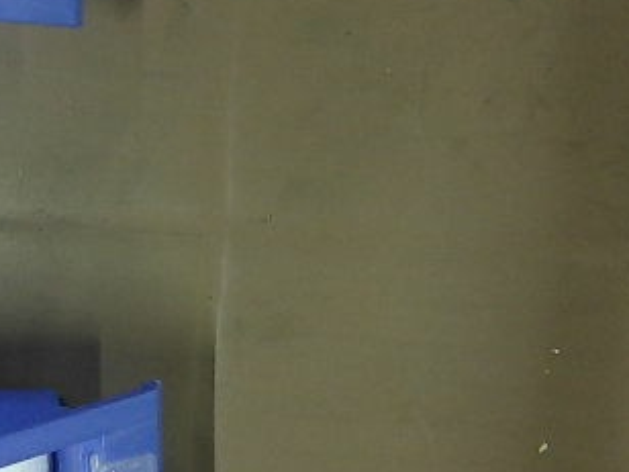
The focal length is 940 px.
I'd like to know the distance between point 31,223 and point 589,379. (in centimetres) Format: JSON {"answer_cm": 27.8}
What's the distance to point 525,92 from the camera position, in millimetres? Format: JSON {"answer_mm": 447}
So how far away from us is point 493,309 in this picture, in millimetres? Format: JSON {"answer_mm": 464}
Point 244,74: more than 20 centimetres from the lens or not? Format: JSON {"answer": true}
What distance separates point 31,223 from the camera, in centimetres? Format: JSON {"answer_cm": 43.3}
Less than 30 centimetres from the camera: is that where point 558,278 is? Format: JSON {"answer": false}
